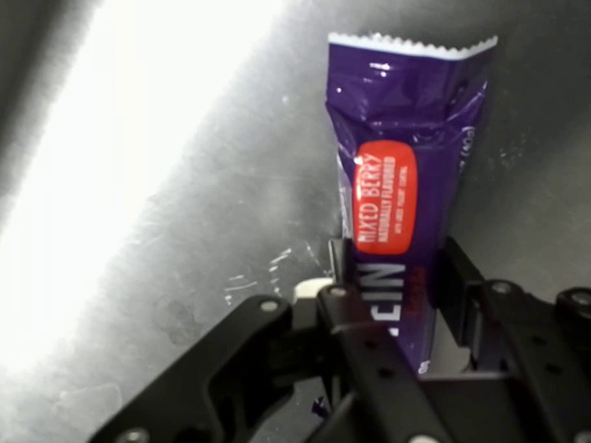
Give me the range from the camera to the snack packet at (400, 184).
Answer: roughly 0.136 m
Give me the range from the camera to point (386, 375).
Answer: roughly 0.087 m
Give me the range from the camera to point (464, 15).
Answer: roughly 0.144 m
